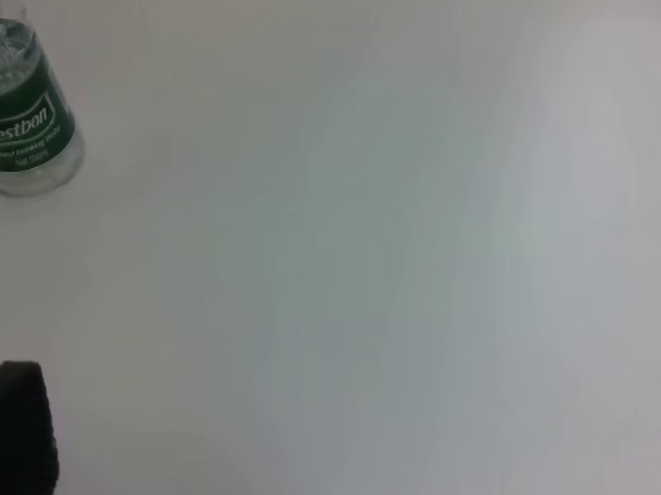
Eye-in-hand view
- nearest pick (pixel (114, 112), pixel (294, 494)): pixel (294, 494)
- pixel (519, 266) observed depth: 12.3 inches
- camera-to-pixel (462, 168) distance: 13.6 inches
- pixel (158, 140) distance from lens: 13.9 inches
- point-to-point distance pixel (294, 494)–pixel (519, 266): 5.0 inches
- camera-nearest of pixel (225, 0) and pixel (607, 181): pixel (607, 181)
